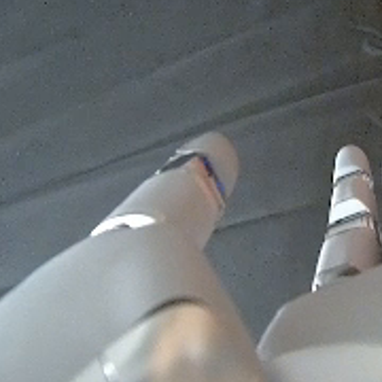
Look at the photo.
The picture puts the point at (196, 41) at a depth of 574 millimeters.
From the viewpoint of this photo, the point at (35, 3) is 688 millimeters away.
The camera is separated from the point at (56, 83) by 655 millimeters.
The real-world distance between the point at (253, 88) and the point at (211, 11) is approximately 107 millimeters.
